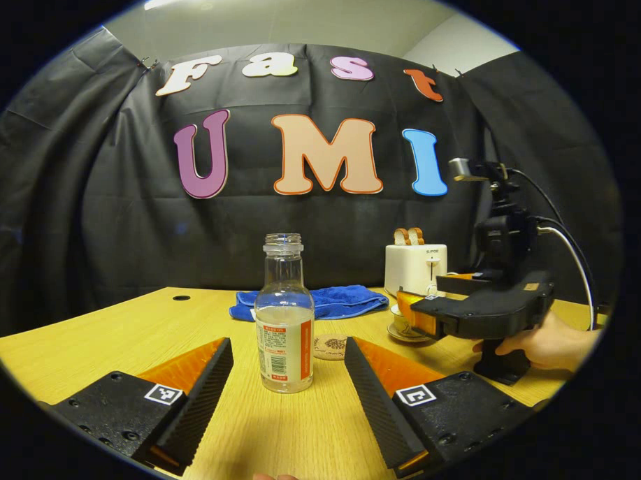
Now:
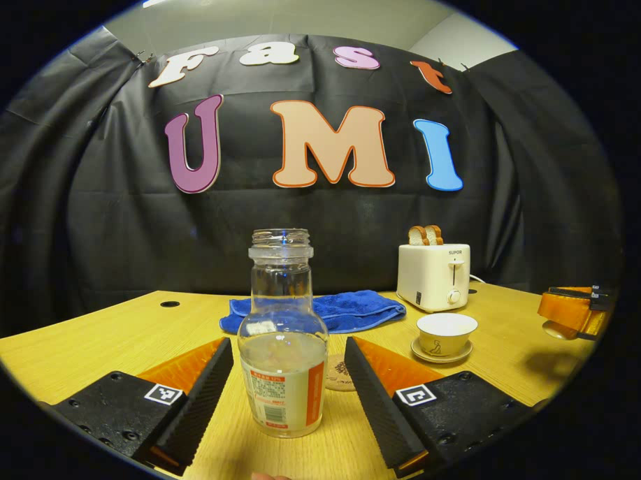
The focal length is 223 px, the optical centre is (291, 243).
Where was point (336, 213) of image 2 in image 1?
[329, 217]
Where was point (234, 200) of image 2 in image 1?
[239, 205]
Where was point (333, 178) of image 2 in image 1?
[326, 186]
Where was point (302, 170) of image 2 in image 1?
[299, 179]
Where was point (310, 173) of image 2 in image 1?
[306, 182]
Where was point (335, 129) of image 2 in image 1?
[329, 141]
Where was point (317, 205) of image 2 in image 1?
[312, 209]
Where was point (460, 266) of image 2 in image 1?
[437, 263]
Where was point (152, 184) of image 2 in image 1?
[163, 189]
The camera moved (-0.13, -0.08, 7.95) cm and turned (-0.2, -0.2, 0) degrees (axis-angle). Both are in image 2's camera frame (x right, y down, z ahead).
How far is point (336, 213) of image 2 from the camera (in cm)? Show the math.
Match in image 1: (329, 217)
Lens distortion: small
With the camera's turn undone = (329, 217) rotated by (0.2, 0.2, 0) degrees = (330, 216)
Disparity in x = 330 − 336 = -6 px, too small to triangulate
Depth ≈ 57.1 cm
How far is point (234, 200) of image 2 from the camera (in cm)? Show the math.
Match in image 1: (239, 205)
Lens distortion: too large to triangulate
Depth ≈ 58.0 cm
